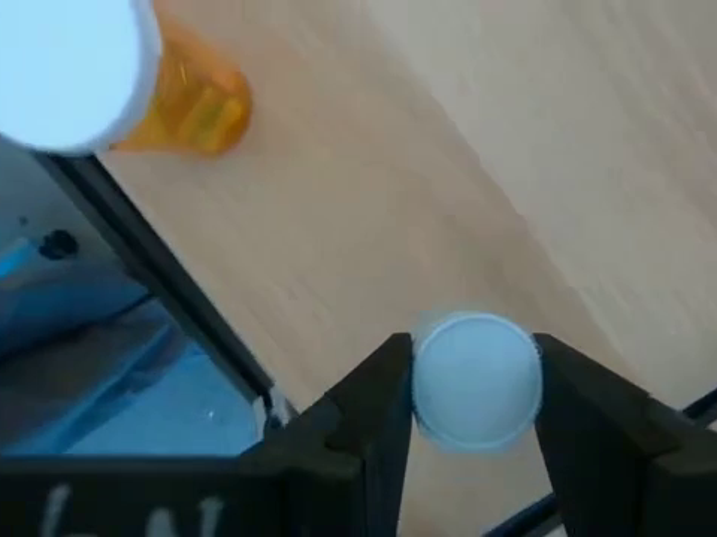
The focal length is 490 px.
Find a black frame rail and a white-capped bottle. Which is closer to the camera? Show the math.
Black frame rail: pixel (178, 291), depth: about 20.2 cm
White-capped bottle: pixel (474, 379), depth: about 9.0 cm
Compare the depths: 9.0 < 20.2
Closer: white-capped bottle
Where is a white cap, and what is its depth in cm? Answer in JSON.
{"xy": [59, 67], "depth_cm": 10.2}
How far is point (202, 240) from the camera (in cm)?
17.3
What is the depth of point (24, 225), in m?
1.02
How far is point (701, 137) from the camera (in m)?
0.16
